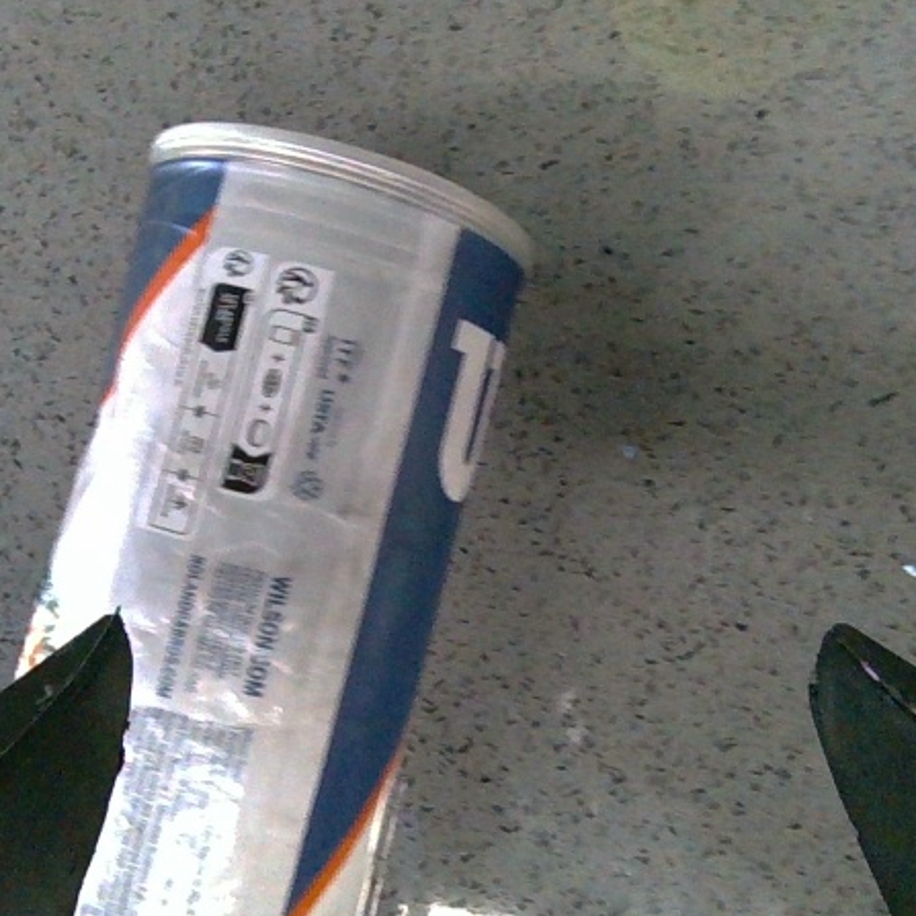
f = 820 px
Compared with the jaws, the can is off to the left.
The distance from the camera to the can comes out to 13 cm.
